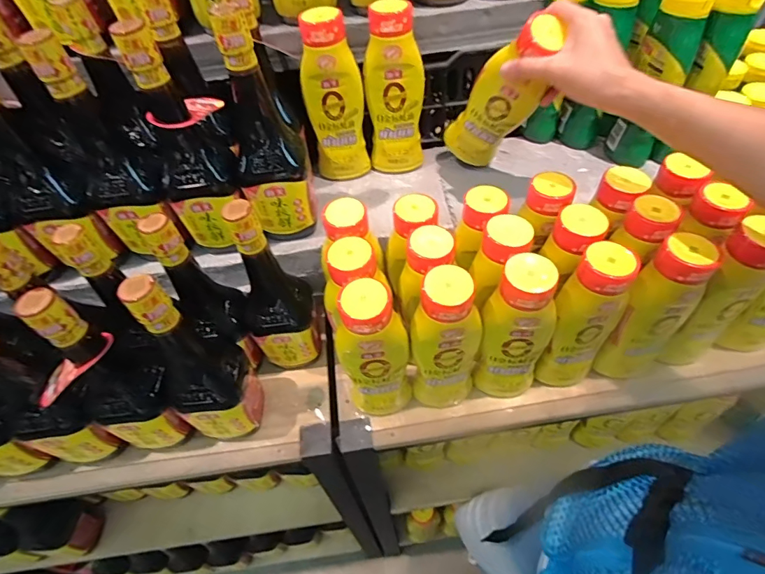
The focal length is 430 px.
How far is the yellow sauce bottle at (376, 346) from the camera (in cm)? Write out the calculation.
Opposite edges: (362, 278), (382, 415)
Actual size ≈ 16.2 cm
Size in pixels = √((382 − 362)² + (415 − 278)²) = 138 px
Distance = focal length × actual size / size in pixels = 430 × 16.2 / 138 = 50.5 cm
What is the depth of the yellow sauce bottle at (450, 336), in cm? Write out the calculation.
Opposite edges: (445, 264), (445, 407)
Actual size ≈ 16.6 cm
Size in pixels = 407 − 264 = 143 px
Distance = focal length × actual size / size in pixels = 430 × 16.6 / 143 = 49.9 cm
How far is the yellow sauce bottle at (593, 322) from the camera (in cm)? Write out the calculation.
Opposite edges: (620, 244), (549, 386)
Actual size ≈ 18.5 cm
Size in pixels = √((620 − 549)² + (386 − 244)²) = 159 px
Distance = focal length × actual size / size in pixels = 430 × 18.5 / 159 = 50.0 cm
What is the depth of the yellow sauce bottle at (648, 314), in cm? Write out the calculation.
Opposite edges: (699, 235), (614, 379)
Actual size ≈ 19.4 cm
Size in pixels = √((699 − 614)² + (379 − 235)²) = 167 px
Distance = focal length × actual size / size in pixels = 430 × 19.4 / 167 = 50.0 cm
